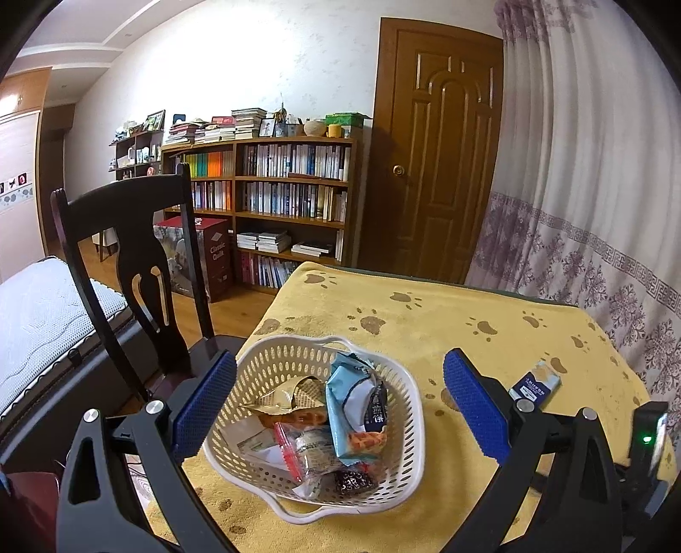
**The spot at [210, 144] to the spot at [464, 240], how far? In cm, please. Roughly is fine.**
Around 190 cm.

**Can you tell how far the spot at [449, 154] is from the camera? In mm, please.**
Roughly 1436 mm from the viewpoint.

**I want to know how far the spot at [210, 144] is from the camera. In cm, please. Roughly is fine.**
153 cm or so.

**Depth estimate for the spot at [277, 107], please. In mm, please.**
It's 1542 mm away.

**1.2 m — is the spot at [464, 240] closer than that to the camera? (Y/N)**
N

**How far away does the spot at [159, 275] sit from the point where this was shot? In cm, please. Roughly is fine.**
I'd estimate 58 cm.

